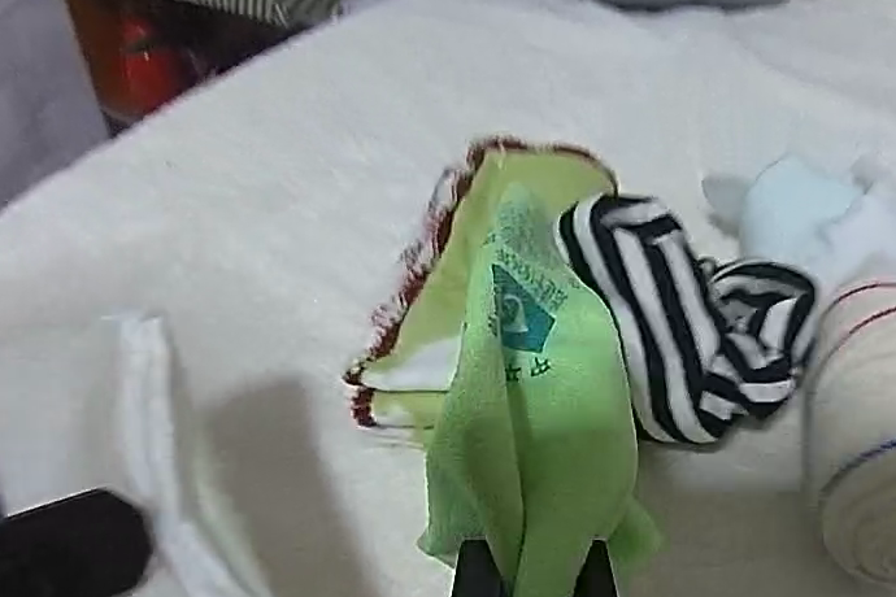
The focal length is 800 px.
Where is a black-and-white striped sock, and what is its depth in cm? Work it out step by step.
Position in the image: (710, 341)
Edges: (661, 204), (755, 422)
Apparent size = sqrt((755 - 661)^2 + (422 - 204)^2) = 237 px
Actual size ≈ 6.0 cm
Distance from the camera = focal length * actual size / apparent size = 800 * 6.0 / 237 = 20.3 cm
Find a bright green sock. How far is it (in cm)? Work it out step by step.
Position in the image: (530, 458)
Edges: (423, 547), (638, 508)
Apparent size = sqrt((638 - 423)^2 + (547 - 508)^2) = 219 px
Actual size ≈ 3.3 cm
Distance from the camera = focal length * actual size / apparent size = 800 * 3.3 / 219 = 12.1 cm
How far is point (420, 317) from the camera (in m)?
0.208
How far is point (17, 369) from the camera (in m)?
0.147
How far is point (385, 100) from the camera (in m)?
0.356
